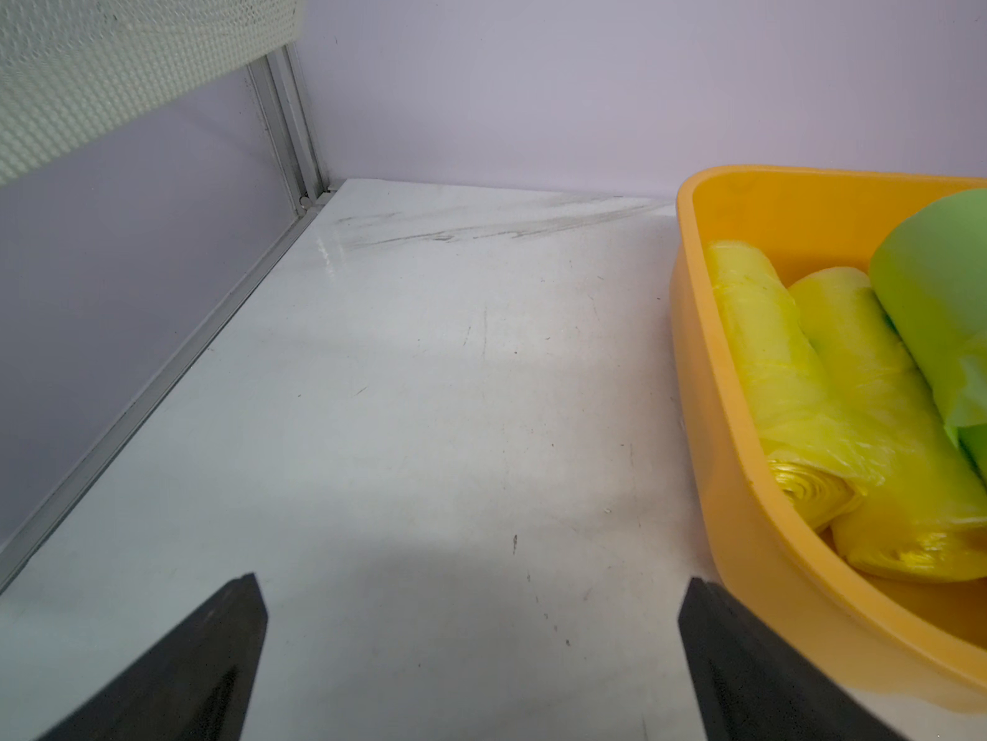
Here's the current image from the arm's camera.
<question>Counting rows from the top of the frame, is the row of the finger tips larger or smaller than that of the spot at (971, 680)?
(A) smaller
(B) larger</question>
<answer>(A) smaller</answer>
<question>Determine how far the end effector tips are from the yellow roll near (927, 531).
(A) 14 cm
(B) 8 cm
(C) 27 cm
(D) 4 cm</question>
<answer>(A) 14 cm</answer>
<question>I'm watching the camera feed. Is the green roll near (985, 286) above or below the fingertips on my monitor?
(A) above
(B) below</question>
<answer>(A) above</answer>
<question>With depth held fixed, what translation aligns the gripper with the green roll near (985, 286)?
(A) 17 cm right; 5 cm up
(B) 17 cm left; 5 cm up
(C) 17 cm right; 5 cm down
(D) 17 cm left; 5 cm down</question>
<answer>(A) 17 cm right; 5 cm up</answer>
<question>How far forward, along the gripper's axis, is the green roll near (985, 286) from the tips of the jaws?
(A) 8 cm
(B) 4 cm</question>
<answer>(A) 8 cm</answer>
